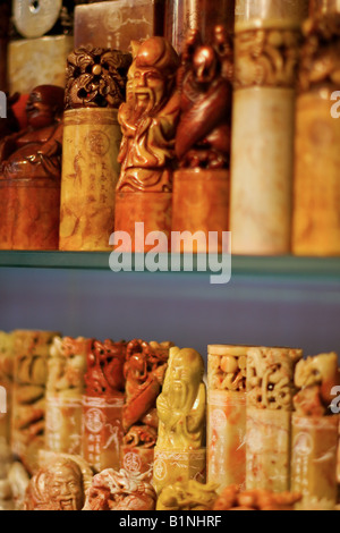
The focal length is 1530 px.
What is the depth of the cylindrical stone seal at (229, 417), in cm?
77.5
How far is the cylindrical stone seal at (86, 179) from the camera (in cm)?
81.6
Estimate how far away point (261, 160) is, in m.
0.72
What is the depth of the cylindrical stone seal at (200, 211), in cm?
75.6
